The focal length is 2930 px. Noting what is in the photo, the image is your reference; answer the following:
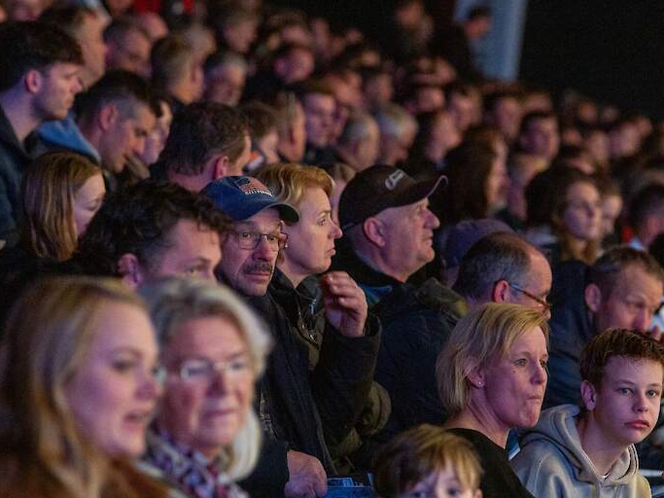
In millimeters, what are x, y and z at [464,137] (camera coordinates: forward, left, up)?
(15813, -713, 600)

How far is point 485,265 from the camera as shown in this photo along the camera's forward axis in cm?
977

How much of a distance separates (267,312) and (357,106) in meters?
8.43

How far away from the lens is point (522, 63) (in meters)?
30.4

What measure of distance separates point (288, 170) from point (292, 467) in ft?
5.57

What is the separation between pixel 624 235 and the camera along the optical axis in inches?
634

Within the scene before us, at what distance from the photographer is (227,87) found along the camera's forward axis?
559 inches

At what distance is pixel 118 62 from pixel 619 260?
14.6 feet

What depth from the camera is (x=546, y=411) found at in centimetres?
809

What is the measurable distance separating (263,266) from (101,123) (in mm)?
3913

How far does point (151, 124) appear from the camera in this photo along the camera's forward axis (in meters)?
11.4

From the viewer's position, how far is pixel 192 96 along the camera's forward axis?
14.1 metres

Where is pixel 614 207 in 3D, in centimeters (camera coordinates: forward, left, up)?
(1400, -135, 20)

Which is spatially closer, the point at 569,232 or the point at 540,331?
the point at 540,331

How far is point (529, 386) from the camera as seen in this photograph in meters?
7.75

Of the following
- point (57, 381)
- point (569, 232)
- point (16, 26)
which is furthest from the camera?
point (569, 232)

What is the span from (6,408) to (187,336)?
0.45m

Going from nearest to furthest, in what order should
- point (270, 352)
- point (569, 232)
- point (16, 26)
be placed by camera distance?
point (270, 352)
point (16, 26)
point (569, 232)

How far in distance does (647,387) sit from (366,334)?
2.59 ft

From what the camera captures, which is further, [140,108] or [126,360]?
[140,108]

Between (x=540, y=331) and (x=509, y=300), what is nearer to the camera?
(x=540, y=331)

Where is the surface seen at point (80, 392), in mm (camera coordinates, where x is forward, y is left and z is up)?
(4574, 393, -224)

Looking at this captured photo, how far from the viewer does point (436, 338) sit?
918 cm
